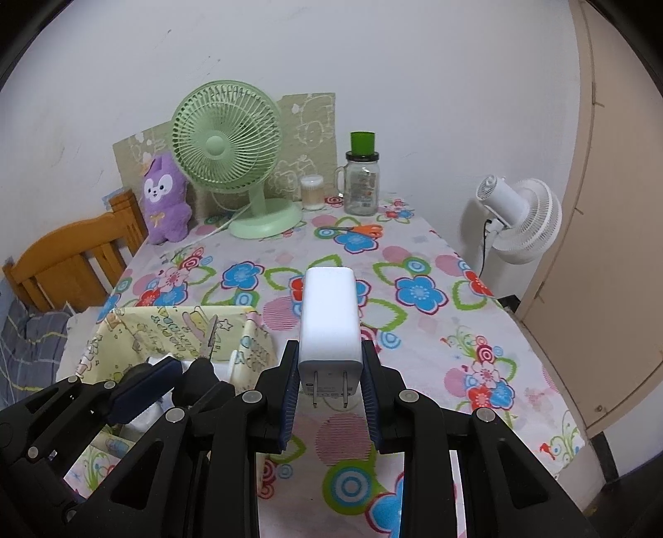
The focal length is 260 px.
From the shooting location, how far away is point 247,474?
0.048 m

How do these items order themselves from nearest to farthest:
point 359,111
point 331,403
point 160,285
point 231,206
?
point 331,403 → point 160,285 → point 359,111 → point 231,206

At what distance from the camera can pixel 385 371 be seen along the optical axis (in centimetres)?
9.4

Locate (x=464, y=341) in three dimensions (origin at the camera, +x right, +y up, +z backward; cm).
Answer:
(17.5, -7.5, -29.1)

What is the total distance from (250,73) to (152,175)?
0.334m

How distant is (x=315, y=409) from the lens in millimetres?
241

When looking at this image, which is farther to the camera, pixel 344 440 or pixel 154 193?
pixel 154 193

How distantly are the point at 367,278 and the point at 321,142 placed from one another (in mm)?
392

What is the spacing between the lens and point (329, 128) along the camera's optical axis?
54.5 centimetres

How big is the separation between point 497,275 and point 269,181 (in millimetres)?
1069

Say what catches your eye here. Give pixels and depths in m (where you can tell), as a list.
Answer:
- key [209, 335]
- white floor fan [518, 219]: 0.576 m
- glass jar [363, 184]
- wooden chair [70, 261]
- bin [165, 319]: 0.226 m
- purple plush [164, 199]: 0.473 m

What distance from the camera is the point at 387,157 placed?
61.7 cm

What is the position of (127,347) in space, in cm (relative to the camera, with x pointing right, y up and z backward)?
(-24.6, -7.8, -23.2)

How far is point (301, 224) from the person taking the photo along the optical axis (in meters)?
0.541

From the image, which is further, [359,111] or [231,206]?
[231,206]

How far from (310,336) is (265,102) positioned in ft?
1.243

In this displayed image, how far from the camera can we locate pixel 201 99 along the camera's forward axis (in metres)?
0.295

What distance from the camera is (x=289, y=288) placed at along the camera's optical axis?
383mm
